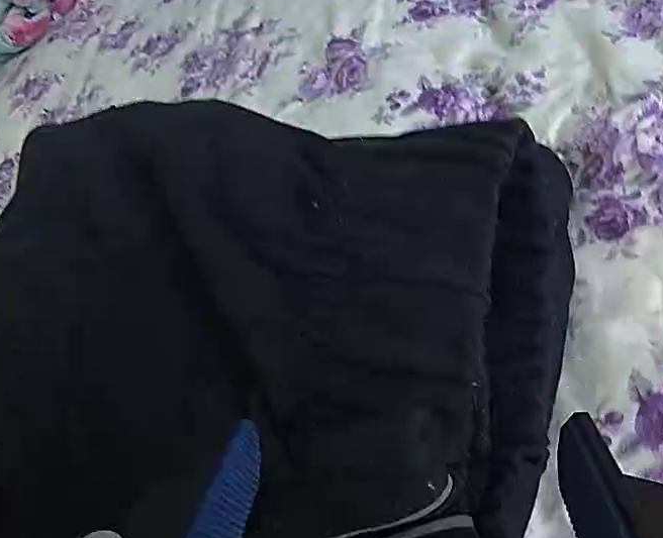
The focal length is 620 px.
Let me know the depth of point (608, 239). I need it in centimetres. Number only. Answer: 18.3
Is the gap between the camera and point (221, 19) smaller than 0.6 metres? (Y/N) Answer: Y.
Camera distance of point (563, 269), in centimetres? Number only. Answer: 16.9
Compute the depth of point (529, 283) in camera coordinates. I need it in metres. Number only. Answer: 0.163
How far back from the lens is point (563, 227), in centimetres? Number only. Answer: 17.4
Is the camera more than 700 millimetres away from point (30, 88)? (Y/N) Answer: N.
